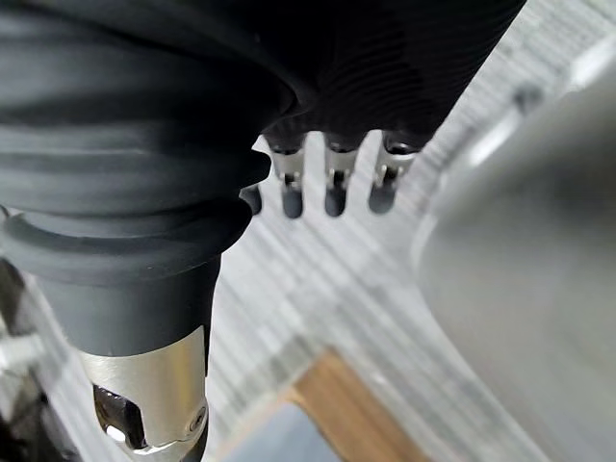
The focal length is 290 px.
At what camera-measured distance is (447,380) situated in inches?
22.86

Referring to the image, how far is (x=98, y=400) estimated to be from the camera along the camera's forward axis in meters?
0.070

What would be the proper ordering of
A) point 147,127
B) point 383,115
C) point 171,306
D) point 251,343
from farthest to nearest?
point 251,343
point 383,115
point 171,306
point 147,127

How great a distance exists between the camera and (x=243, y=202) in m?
0.071

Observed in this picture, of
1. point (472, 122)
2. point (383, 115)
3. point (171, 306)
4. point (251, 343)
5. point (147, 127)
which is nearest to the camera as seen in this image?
point (147, 127)

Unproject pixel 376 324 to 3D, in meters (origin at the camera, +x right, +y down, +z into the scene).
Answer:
(0.165, 0.175, 0.625)

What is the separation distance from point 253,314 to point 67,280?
73.4 cm

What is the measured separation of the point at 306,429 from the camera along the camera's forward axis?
1.760ft

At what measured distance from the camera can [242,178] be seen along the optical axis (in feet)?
0.200

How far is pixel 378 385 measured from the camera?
2.103ft

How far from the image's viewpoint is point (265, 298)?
73.9 centimetres

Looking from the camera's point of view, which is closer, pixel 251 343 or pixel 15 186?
pixel 15 186

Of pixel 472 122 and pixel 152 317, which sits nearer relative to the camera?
pixel 152 317

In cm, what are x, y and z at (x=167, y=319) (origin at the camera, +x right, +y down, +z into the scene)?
(-3.0, 1.7, 6.6)

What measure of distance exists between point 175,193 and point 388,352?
65.5cm

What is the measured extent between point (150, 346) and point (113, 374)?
0.035 ft

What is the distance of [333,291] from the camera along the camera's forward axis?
657 mm

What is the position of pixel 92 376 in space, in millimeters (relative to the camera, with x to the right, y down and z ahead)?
(-48, 31, 67)

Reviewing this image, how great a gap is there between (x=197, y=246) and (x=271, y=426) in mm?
536

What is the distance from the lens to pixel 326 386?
25.58 inches

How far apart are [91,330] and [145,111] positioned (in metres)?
0.047

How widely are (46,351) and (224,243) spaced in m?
1.727
